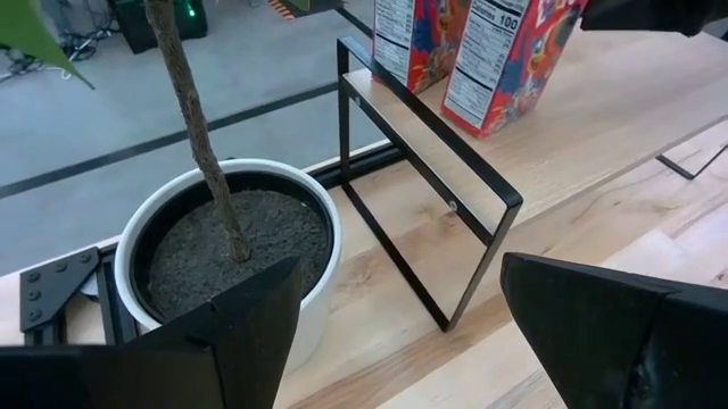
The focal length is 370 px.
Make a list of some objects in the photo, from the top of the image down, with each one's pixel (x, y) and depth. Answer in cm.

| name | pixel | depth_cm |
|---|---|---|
| red cereal box | [418, 41] | 27.1 |
| red cereal box | [509, 50] | 21.9 |
| black metal bracket | [513, 200] | 19.7 |
| potted plant | [215, 225] | 25.4 |
| black metal bracket | [46, 290] | 31.7 |
| white plant pot | [314, 309] | 21.2 |
| black metal bracket | [120, 327] | 30.5 |

